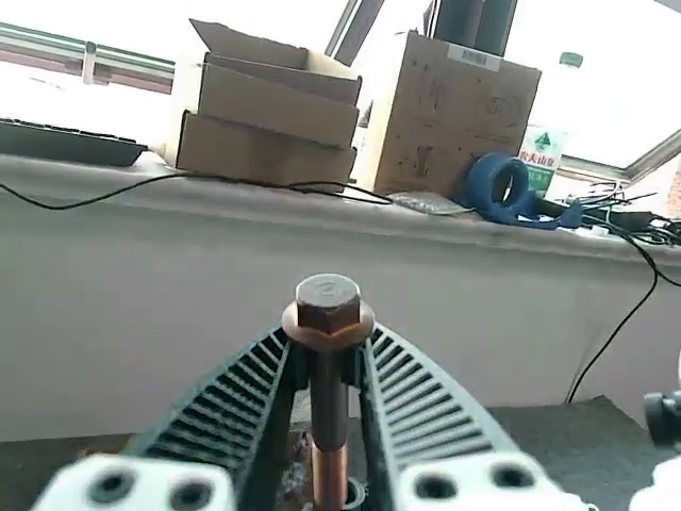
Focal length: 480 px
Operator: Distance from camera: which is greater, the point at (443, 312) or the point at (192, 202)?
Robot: point at (443, 312)
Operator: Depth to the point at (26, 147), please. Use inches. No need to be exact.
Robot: 14
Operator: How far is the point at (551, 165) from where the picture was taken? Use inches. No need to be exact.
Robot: 25
